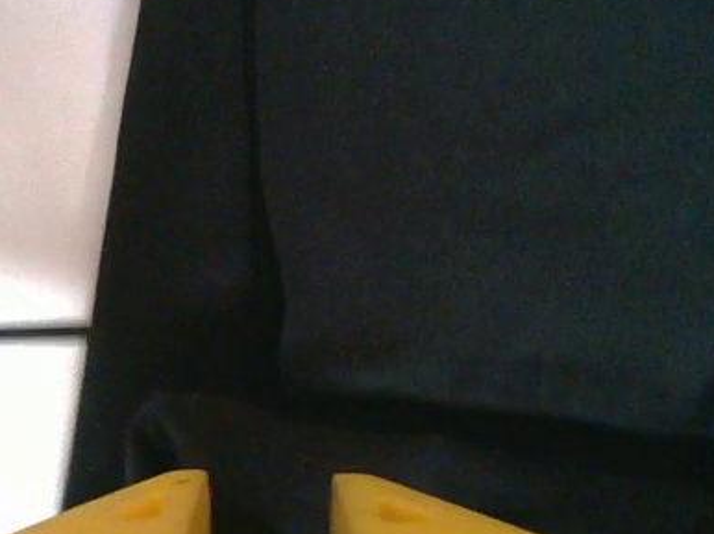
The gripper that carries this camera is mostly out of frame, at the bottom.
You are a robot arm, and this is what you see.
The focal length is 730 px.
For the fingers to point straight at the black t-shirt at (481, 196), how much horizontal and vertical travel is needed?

Translate 0.049 m right and 0.008 m up.

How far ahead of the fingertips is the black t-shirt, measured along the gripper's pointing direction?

It's 0.086 m.

